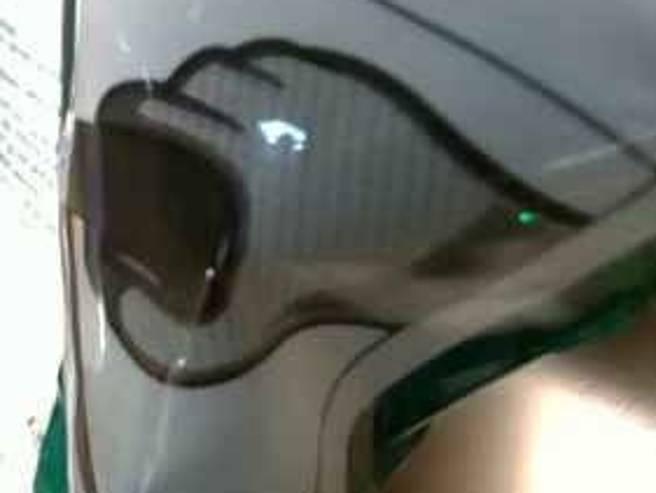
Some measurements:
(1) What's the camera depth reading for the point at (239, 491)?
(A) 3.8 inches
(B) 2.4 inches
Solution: B
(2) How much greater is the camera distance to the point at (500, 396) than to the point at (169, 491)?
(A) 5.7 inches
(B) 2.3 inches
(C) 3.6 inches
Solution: B
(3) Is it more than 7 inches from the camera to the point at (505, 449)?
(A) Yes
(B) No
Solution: B
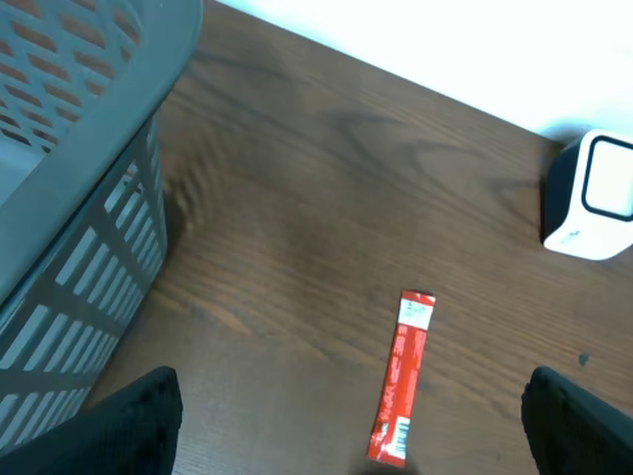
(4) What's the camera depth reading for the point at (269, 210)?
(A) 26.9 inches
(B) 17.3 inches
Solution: B
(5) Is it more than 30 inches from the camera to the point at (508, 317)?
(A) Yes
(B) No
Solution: B
